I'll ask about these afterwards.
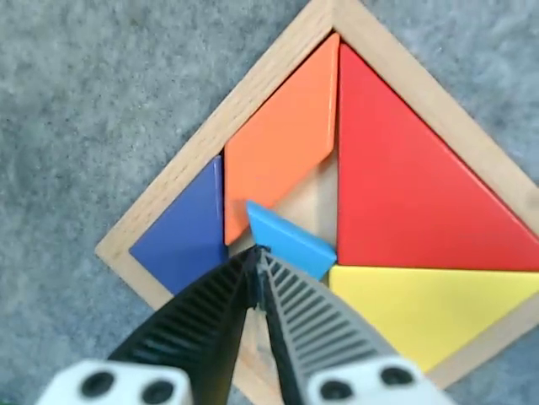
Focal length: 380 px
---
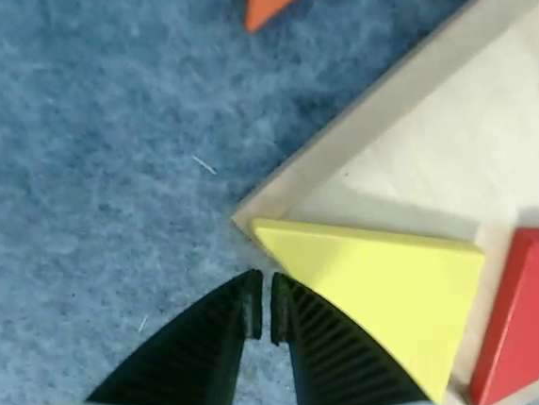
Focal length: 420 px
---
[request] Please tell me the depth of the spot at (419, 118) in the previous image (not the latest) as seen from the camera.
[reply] 11.4 centimetres
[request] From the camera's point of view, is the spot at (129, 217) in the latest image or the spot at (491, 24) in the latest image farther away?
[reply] the spot at (129, 217) in the latest image
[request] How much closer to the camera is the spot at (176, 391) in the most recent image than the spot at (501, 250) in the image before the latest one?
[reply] 3.5 centimetres
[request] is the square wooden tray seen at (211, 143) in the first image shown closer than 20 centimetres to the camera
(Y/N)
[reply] Y
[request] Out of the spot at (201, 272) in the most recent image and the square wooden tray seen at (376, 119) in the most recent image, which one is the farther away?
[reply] the spot at (201, 272) in the most recent image
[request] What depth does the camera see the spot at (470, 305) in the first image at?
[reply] 12.3 centimetres
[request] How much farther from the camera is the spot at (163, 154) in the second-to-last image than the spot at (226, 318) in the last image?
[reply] 3.2 centimetres
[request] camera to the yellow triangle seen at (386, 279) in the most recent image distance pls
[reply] 12.2 centimetres
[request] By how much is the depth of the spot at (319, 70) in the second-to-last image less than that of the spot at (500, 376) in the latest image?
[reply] 2.3 centimetres
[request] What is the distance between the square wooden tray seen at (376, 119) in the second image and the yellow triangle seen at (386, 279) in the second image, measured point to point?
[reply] 4.6 centimetres
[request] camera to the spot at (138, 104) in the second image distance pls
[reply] 12.0 centimetres
